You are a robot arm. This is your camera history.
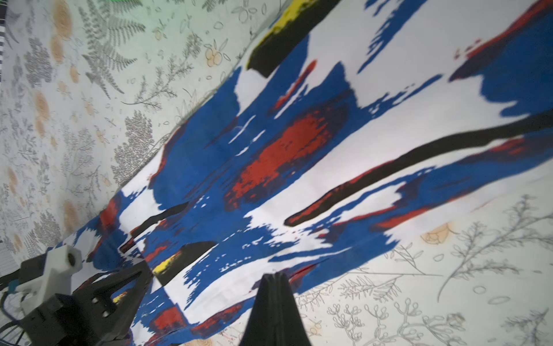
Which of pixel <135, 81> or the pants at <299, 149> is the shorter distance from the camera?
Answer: The pants at <299, 149>
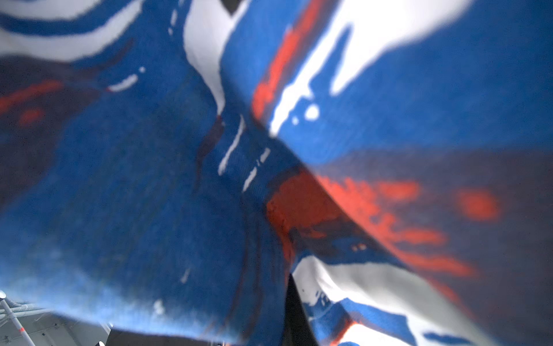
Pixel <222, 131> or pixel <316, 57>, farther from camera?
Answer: Pixel <222, 131>
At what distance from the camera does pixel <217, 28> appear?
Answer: 4.8 cm
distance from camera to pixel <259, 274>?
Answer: 6.3 cm
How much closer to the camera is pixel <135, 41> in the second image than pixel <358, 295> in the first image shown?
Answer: 11.7 cm
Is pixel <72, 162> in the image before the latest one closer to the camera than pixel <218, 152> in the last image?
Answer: No
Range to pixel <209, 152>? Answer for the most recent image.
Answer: 6.4 cm
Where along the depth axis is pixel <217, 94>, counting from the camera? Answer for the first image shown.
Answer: 17.5 cm
